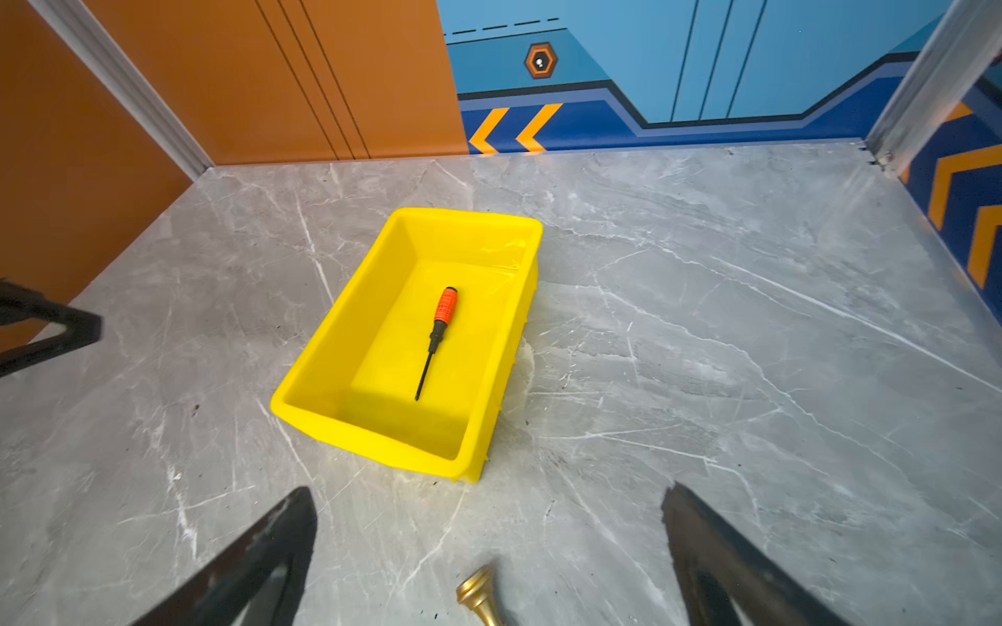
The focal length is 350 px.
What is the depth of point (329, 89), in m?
0.599
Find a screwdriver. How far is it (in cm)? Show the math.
Position in the image: (446, 303)
Edge pixels: (417, 399), (452, 287)
Apparent size = sqrt((452 - 417)^2 + (399 - 287)^2) = 117 px
Actual size: about 11.9 cm
Distance from the camera = focal length * actual size / apparent size = 350 * 11.9 / 117 = 35.6 cm
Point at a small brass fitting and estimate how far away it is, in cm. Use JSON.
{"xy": [475, 594], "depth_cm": 23.5}
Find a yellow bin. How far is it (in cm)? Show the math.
Position in the image: (349, 385)
Edge pixels: (370, 458), (443, 209)
Apparent size = sqrt((443 - 370)^2 + (458 - 209)^2) = 259 px
Actual size: about 24.9 cm
Distance from the camera = focal length * actual size / apparent size = 350 * 24.9 / 259 = 33.6 cm
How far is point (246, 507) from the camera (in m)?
0.318
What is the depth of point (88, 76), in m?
0.611
